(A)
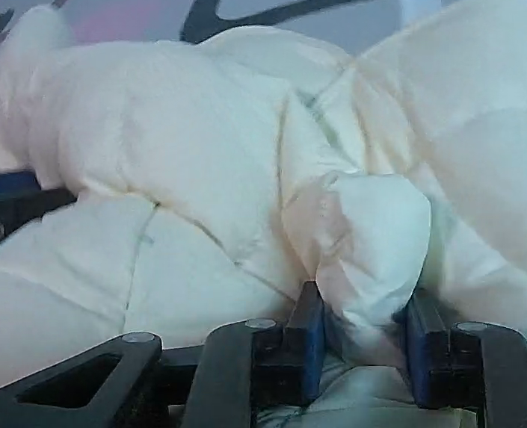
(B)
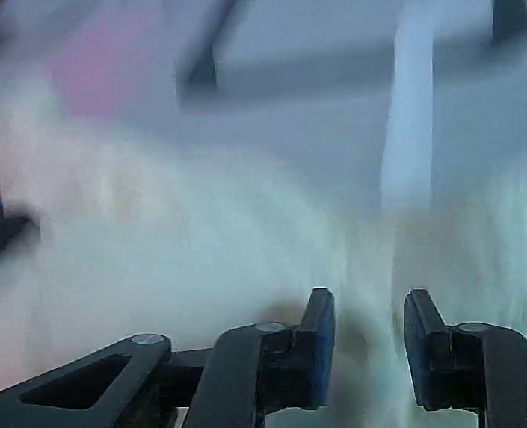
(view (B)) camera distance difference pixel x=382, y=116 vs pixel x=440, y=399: 212 millimetres
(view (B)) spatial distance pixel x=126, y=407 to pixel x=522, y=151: 240 millimetres
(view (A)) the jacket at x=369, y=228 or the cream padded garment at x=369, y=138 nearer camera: the jacket
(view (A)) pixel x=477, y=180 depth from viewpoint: 134 millimetres
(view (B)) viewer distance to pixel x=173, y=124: 372 millimetres
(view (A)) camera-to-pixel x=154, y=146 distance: 153 millimetres
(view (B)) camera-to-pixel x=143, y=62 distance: 446 millimetres
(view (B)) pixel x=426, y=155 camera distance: 278 millimetres
